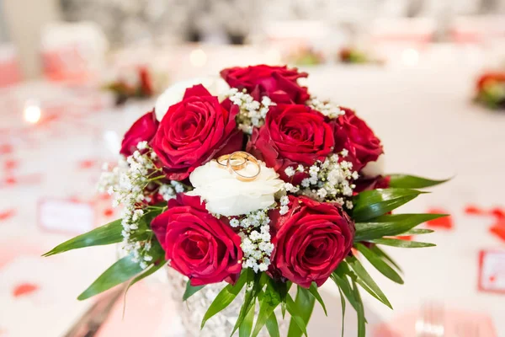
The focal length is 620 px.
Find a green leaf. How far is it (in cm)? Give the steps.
Location: (390, 225)
Opposite edges: (356, 232), (445, 214)
Span in the image = sqrt((445 - 356)^2 + (232 - 214)^2) = 91 px
Real span ≈ 7.1 cm
Distance = focal length * real span / span in the image = 620 * 7.1 / 91 = 48.4 cm
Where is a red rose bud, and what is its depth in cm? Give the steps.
Location: (195, 133)
Opposite edges: (163, 164), (236, 105)
Span in the image = sqrt((236 - 163)^2 + (164 - 105)^2) = 94 px
Real span ≈ 6.9 cm
Distance = focal length * real span / span in the image = 620 * 6.9 / 94 = 45.5 cm
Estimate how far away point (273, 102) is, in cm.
49.2
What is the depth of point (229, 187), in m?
0.424
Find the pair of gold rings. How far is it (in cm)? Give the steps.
Location: (239, 164)
Opposite edges: (217, 158), (260, 171)
Span in the image = sqrt((260 - 217)^2 + (171 - 158)^2) = 45 px
Real span ≈ 3.2 cm
Distance = focal length * real span / span in the image = 620 * 3.2 / 45 = 44.1 cm
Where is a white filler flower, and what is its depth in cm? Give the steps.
Location: (235, 189)
Opposite edges: (188, 192), (279, 189)
Span in the image = sqrt((279 - 188)^2 + (192 - 189)^2) = 91 px
Real span ≈ 6.3 cm
Distance = focal length * real span / span in the image = 620 * 6.3 / 91 = 42.9 cm
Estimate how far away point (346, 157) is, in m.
0.481
